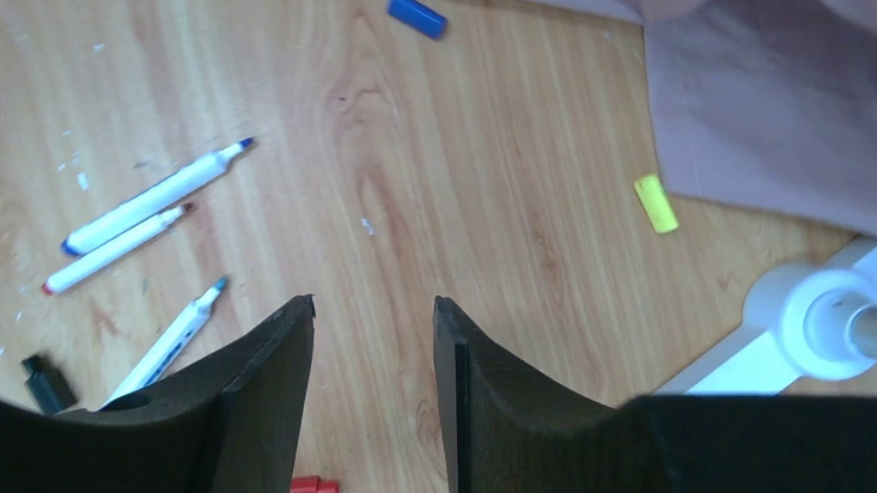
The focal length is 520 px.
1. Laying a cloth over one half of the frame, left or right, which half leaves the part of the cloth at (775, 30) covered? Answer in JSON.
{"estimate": "right"}
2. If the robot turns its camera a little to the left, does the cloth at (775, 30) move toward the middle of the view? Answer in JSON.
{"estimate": "no"}
